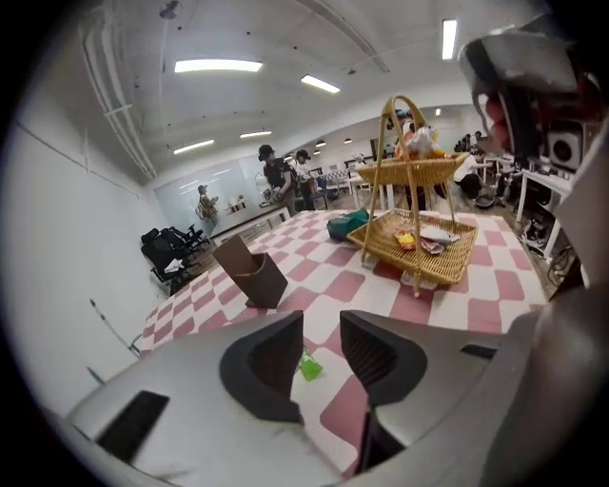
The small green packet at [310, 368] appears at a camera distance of 15.7 centimetres.
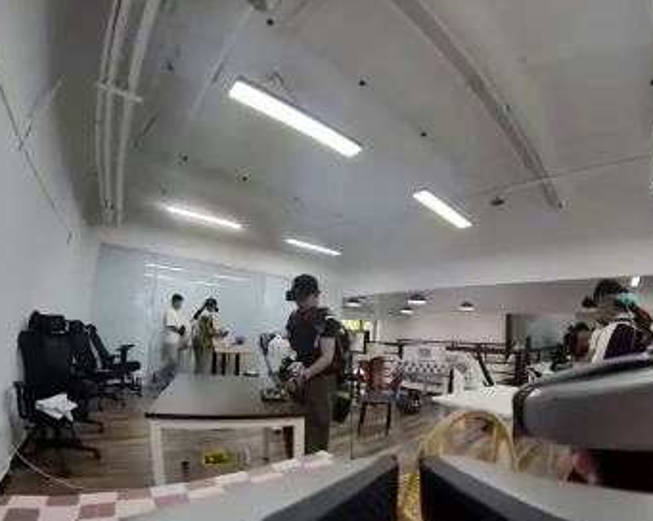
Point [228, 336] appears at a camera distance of 530.3 centimetres.
